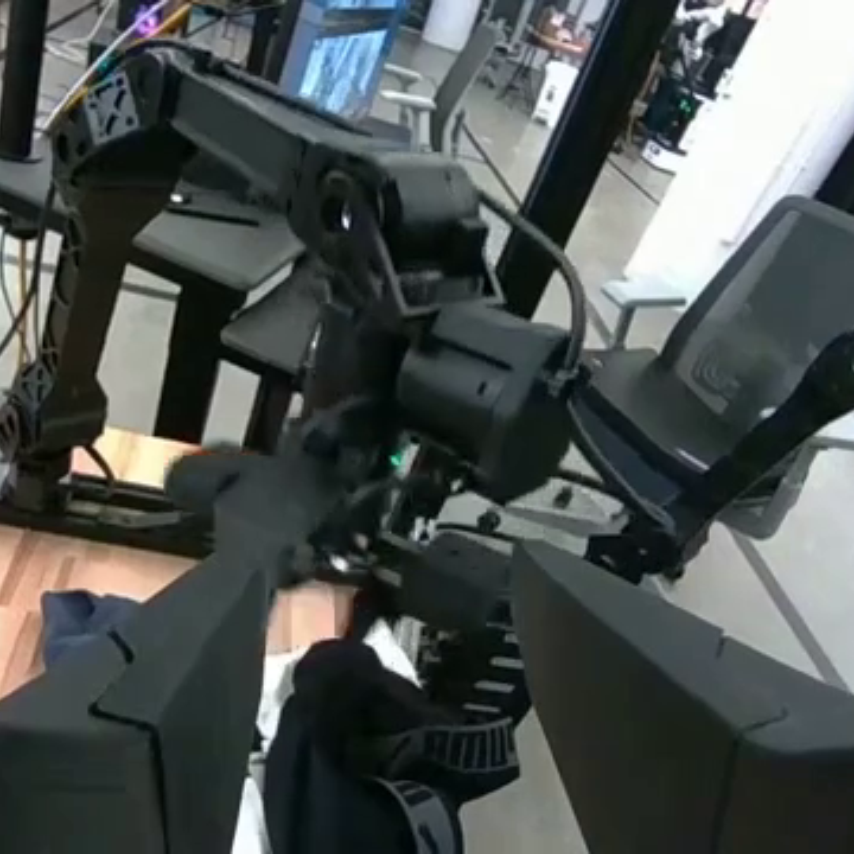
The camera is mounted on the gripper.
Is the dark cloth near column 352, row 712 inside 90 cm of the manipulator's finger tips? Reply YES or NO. YES
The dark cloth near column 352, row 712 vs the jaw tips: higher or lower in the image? lower
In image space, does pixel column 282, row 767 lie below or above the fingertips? below
